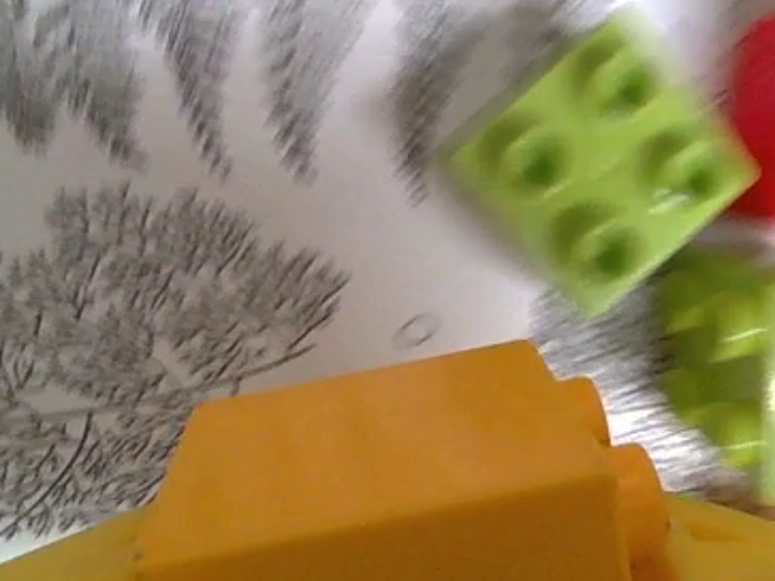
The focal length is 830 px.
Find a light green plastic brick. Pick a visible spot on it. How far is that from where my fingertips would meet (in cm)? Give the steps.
Where the fingertips would meet: at (431, 532), depth ≈ 9.4 cm
Light green plastic brick: at (605, 167), depth ≈ 11.4 cm
Forward = object depth - fingertip depth = 11.4 - 9.4 = 2.0 cm
Right of the fingertips ≈ 2.4 cm
Down from the fingertips ≈ -4.3 cm
Total distance = √(forward² + right² + down²) = √(2.0² + 2.4² + (-4.3)²) = 5.3 cm
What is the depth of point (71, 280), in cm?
12.8
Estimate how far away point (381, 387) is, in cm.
8.9
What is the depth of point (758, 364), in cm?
11.3
